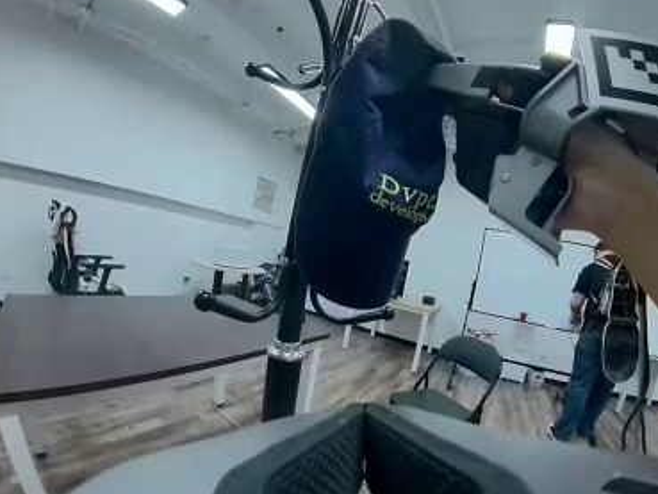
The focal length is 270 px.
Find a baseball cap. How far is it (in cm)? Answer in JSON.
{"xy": [375, 172], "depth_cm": 19.7}
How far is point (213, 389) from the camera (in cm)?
175.5
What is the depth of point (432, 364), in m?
1.634
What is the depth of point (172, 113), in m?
2.716
